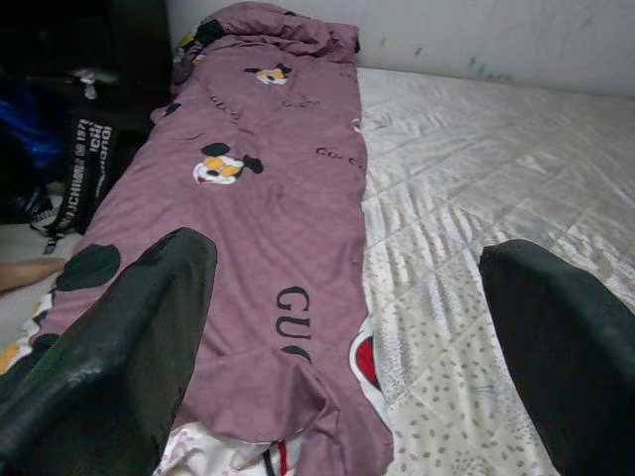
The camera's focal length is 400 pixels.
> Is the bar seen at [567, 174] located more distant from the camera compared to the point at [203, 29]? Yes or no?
No bar visible.
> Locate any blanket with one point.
[258, 219]
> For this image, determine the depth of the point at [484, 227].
738 millimetres.
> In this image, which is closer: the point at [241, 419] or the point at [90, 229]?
The point at [241, 419].
